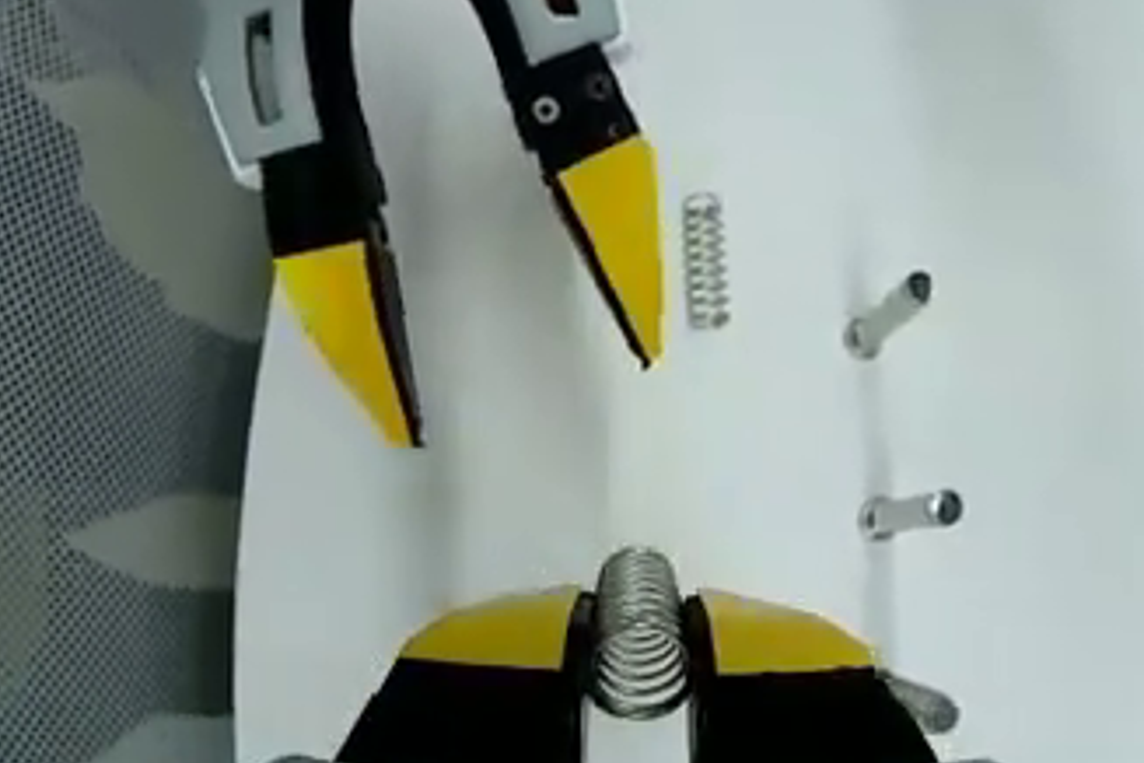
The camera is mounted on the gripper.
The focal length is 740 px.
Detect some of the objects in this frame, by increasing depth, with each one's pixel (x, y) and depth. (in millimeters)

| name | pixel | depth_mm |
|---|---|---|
| metal cylinder | [883, 516] | 243 |
| metal cylinder | [865, 334] | 268 |

